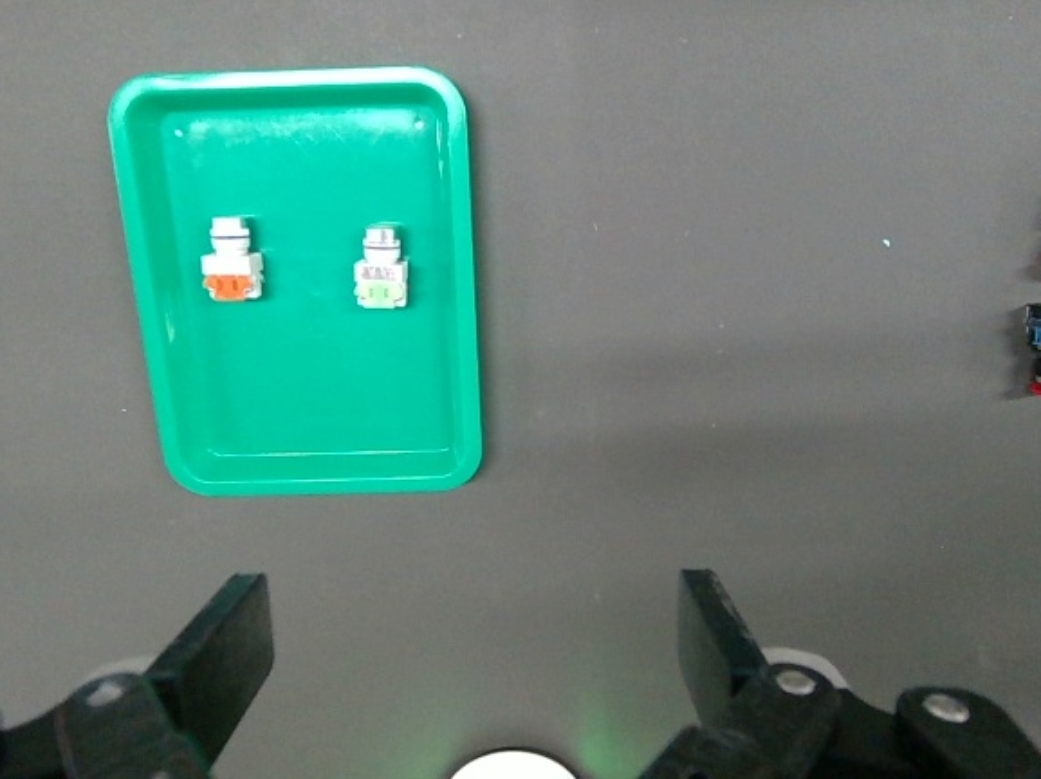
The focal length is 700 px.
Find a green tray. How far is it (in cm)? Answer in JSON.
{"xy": [296, 390], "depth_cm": 58.7}
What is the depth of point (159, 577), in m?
0.634
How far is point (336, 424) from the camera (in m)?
0.594
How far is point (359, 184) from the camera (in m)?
0.546
